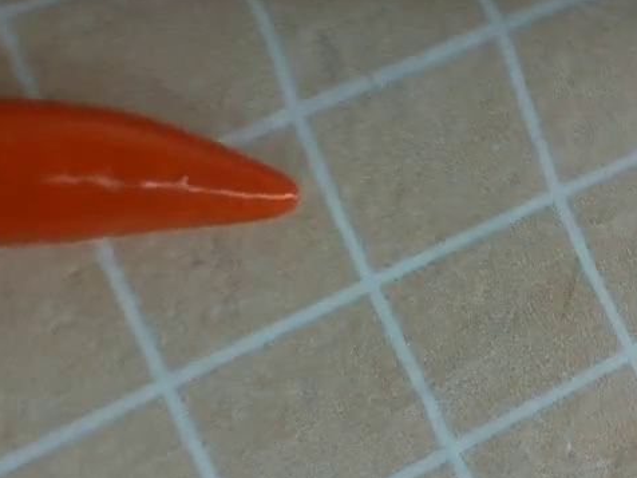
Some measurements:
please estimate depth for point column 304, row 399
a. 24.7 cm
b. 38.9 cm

a.

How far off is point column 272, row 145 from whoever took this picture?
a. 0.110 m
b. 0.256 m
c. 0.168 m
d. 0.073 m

b.

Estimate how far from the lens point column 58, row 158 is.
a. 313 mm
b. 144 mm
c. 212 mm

c.

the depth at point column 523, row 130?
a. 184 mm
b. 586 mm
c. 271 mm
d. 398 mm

c.

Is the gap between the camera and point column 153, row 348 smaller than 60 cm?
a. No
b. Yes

b.

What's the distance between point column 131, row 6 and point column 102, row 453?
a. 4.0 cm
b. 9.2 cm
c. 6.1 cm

b.

